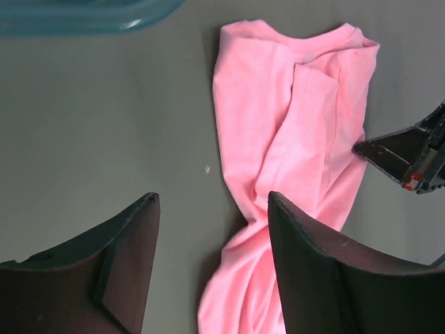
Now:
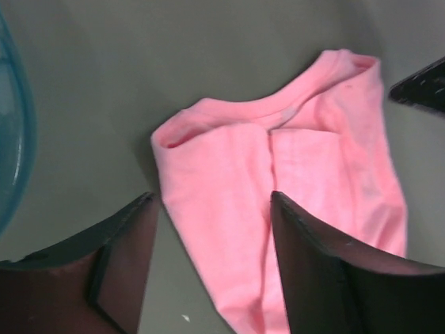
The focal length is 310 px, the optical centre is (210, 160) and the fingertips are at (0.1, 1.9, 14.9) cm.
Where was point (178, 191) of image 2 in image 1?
[227, 74]
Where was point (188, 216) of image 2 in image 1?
[226, 98]
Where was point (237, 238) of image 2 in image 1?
[254, 128]
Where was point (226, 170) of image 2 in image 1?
[263, 75]
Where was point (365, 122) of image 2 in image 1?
[357, 85]
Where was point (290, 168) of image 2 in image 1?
[302, 92]
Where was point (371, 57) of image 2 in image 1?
[375, 42]
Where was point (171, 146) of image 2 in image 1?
[237, 36]
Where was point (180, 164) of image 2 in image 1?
[236, 53]
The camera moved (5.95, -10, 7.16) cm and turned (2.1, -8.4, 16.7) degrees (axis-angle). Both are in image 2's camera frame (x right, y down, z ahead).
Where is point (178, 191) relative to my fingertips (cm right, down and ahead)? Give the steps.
Same point in image 1: (227, 74)
Lens distortion: small
With the camera's turn undone = (227, 74) rotated by (-2.1, 8.4, -16.7) degrees = (248, 77)
Disparity in y = 77 − 191 = -114 px
Pixels from centre = 77 − 160 = -83 px
Depth = (focal length × move down − pixels from centre × move ahead) ÷ disparity = (310 × (-10) − (-83) × 7.16) ÷ (-114) = (-3100 − (-594.28)) ÷ (-114) = -2505.72 ÷ (-114) = 22.0 cm
Right of the camera = (x − centre x) × depth ÷ focal length = (178 − 210) × 22.0 ÷ 310 = -2.3 cm
Down from the camera = (y − centre y) × depth ÷ focal length = (191 − 160) × 22.0 ÷ 310 = 2.2 cm
From the fingertips = (right, down, depth) − fingertips = (-2.3, 2.2, 22.0) − (0.1, 1.9, 14.9) = (-2.4, 0.3, 7.1) cm
Would the fingertips close on that exact spot? no
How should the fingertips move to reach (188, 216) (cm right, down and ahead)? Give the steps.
Same point in image 1: (226, 98)
Lens distortion: small
With the camera's turn undone = (226, 98) rotated by (-2.1, 8.4, -16.7) degrees = (254, 100)
Disparity in y = 100 − 216 = -116 px
Pixels from centre = 100 − 160 = -60 px
Depth = (focal length × move down − pixels from centre × move ahead) ÷ disparity = (310 × (-10) − (-60) × 7.16) ÷ (-116) = (-3100 − (-429.6)) ÷ (-116) = -2670.4 ÷ (-116) = 23.0 cm
Right of the camera = (x − centre x) × depth ÷ focal length = (188 − 210) × 23.0 ÷ 310 = -1.6 cm
Down from the camera = (y − centre y) × depth ÷ focal length = (216 − 160) × 23.0 ÷ 310 = 4.2 cm
From the fingertips = (right, down, depth) − fingertips = (-1.6, 4.2, 23.0) − (0.1, 1.9, 14.9) = (-1.7, 2.3, 8.1) cm
Would the fingertips close on that exact spot? no
